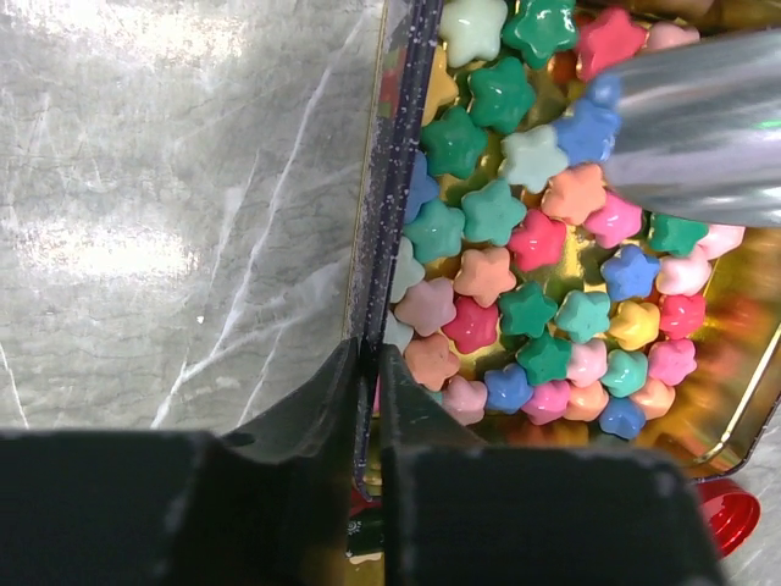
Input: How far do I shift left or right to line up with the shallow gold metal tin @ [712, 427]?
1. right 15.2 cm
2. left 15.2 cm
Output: 1.
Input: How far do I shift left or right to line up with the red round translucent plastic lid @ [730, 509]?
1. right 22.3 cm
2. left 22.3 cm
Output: 1.
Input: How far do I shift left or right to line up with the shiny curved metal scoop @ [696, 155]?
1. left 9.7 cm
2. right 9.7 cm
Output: 2.
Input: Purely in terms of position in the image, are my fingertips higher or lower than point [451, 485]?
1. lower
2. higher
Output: 2.
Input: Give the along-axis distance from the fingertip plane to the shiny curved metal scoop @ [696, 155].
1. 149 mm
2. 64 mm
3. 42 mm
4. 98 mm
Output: 3.
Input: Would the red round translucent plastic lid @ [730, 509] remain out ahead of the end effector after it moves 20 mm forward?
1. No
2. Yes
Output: 1.
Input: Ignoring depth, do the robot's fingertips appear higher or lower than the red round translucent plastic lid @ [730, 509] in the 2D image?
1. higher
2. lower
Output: 1.
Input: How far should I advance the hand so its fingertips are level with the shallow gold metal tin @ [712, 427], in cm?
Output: 1.1 cm
